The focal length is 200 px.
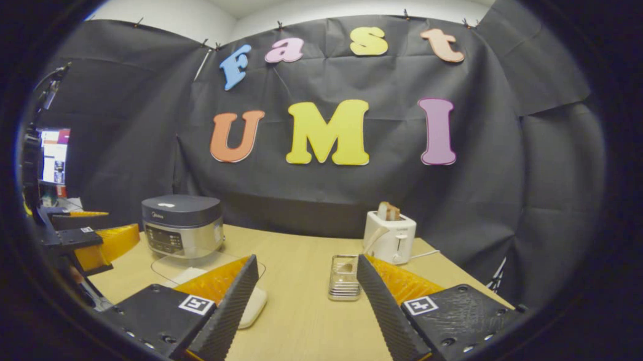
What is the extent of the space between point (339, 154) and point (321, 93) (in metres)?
0.341

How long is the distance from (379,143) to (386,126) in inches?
3.51

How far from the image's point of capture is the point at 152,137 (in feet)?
2.895

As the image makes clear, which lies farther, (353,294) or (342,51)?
(342,51)

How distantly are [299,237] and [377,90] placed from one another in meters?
0.808

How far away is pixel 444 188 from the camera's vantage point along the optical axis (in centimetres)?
71.1

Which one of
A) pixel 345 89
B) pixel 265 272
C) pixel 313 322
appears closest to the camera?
pixel 313 322

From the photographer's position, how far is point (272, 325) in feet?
0.879

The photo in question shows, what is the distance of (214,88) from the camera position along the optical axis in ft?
3.448

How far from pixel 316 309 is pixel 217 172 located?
0.911m

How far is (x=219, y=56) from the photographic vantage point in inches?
41.64

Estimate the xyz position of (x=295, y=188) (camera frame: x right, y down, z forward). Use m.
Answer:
(-0.112, 0.036, 0.872)

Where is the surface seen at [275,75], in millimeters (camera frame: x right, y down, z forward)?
(-233, -648, 939)

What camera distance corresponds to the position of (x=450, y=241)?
68.9cm

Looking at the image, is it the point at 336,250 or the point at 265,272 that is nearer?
the point at 265,272

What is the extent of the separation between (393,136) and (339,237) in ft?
1.723

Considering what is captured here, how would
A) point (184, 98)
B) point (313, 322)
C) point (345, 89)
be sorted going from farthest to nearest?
point (184, 98)
point (345, 89)
point (313, 322)

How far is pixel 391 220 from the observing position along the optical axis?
0.628m

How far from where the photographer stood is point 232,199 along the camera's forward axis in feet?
3.108

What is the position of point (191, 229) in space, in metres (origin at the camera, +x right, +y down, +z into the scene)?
(-0.327, 0.140, 0.423)

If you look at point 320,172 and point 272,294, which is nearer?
point 272,294

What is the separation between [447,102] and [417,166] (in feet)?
1.157

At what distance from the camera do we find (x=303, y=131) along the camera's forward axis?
2.879ft
